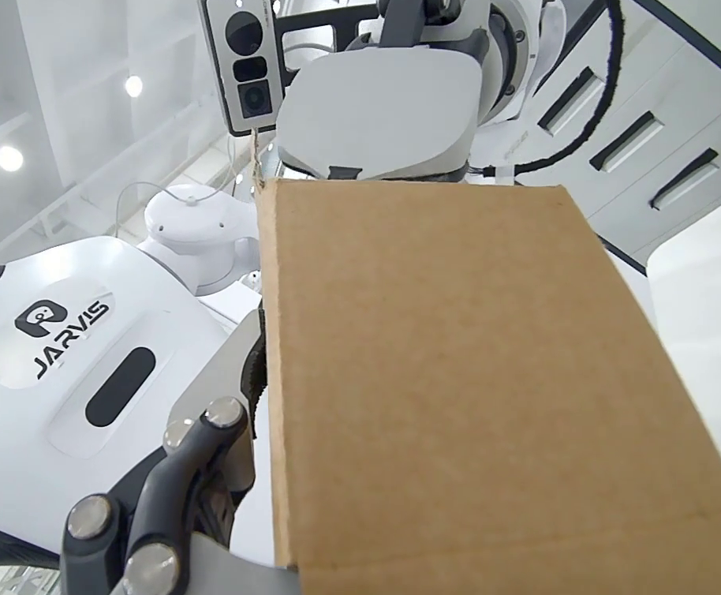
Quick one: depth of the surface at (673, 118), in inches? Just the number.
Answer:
28.5
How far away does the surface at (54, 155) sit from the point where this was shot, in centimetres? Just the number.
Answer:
373.6
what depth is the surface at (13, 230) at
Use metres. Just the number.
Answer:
3.576
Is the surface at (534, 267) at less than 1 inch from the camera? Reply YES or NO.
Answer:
NO
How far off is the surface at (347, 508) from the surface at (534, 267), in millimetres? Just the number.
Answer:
63
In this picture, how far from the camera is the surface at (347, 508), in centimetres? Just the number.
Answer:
5.3
